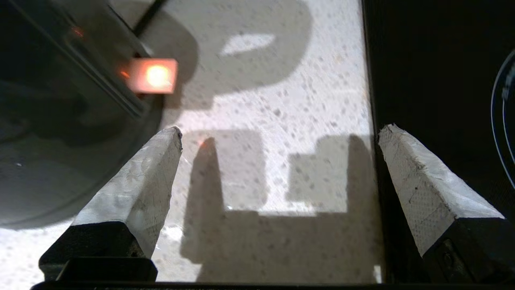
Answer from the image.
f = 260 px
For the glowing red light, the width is 2.3cm.
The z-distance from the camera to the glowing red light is 12.1cm.
